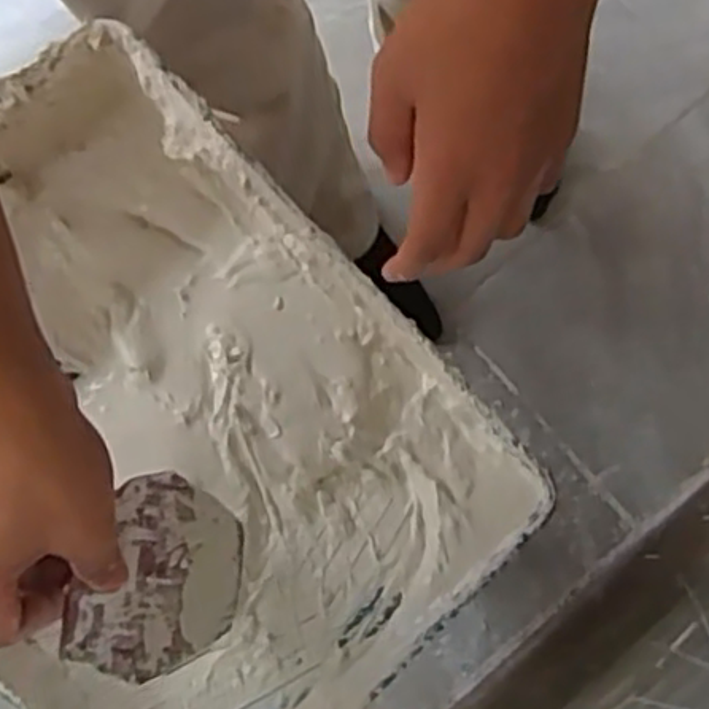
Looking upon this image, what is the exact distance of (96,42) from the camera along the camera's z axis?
505 mm

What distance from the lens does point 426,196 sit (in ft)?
1.287

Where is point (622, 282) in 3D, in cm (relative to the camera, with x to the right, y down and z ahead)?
(28.6, -7.7, 99.3)

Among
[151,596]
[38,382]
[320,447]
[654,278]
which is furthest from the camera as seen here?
[654,278]

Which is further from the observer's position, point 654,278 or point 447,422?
point 654,278

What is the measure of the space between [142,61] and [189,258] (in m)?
0.105

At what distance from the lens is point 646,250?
3.284 ft

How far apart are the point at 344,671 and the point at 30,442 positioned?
222 millimetres

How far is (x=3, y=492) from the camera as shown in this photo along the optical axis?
1.235 ft

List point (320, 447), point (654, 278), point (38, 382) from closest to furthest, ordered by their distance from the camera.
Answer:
point (38, 382)
point (320, 447)
point (654, 278)

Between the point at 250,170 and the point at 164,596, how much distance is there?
0.221 m

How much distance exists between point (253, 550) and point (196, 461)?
5.7cm

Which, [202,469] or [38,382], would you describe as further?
[202,469]

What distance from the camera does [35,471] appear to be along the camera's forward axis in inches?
14.87

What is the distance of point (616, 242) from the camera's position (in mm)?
1004

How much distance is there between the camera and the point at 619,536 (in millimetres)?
924

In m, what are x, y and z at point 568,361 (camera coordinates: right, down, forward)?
(0.226, 0.008, 0.982)

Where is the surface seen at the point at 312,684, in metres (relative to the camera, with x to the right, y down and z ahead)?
(-0.022, 0.179, 0.509)

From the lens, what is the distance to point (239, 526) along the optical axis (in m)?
0.509

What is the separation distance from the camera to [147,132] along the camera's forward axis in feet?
1.832

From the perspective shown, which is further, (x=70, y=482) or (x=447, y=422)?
(x=447, y=422)

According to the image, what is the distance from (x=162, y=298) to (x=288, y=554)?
158mm

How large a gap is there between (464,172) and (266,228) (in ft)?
0.570
